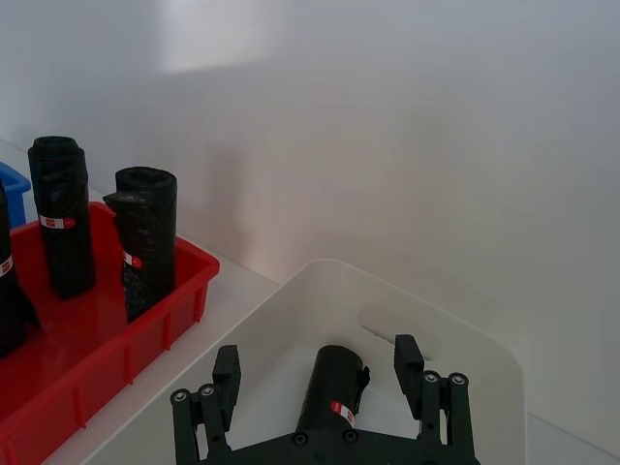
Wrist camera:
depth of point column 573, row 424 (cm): 38.9
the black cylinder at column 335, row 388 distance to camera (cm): 32.5
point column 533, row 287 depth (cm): 35.4
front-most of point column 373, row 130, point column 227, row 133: point column 373, row 130
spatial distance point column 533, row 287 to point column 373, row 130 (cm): 21.1
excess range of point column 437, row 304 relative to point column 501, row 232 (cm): 5.5
